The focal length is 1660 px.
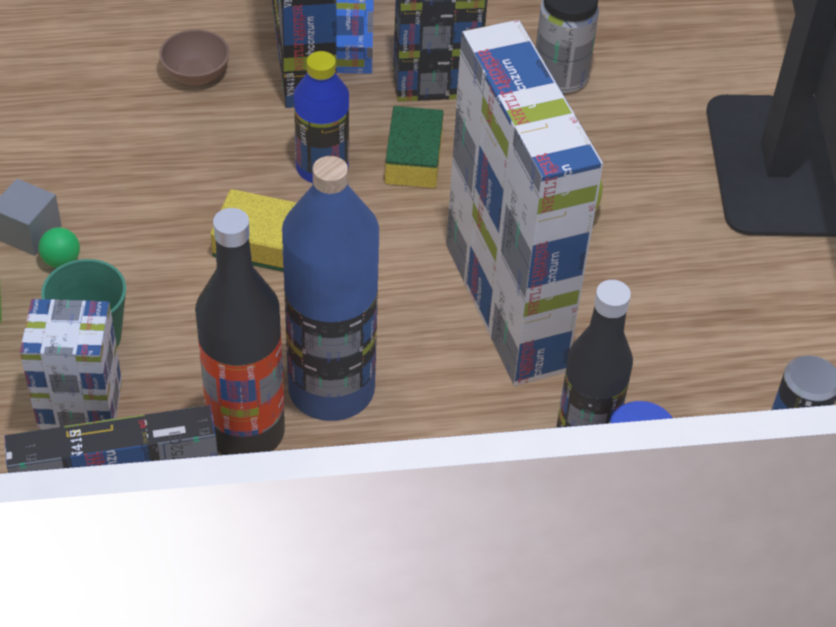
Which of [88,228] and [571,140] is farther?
[88,228]

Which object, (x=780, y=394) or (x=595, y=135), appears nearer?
(x=780, y=394)

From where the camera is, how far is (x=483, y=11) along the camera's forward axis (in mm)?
1856

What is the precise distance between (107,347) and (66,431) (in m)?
0.10

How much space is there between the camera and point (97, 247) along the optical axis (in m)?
1.79

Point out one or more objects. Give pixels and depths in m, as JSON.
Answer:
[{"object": "bottle", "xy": [598, 362], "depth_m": 1.509}]

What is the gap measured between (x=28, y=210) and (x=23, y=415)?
23.7cm

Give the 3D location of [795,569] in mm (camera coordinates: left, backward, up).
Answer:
(-251, -1106, -170)

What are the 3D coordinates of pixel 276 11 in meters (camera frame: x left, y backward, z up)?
(0.166, -1.949, 0.353)

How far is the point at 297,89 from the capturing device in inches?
70.36

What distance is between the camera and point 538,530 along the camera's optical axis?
40.42 inches

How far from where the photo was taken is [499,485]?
98.2 centimetres

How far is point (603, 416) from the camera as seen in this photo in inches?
61.42

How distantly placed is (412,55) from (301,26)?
0.14 meters

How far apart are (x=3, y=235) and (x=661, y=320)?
2.313ft

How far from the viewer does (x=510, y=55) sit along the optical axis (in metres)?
1.55

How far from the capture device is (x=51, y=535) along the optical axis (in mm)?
963

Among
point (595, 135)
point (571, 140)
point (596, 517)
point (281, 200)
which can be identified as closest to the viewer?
point (596, 517)
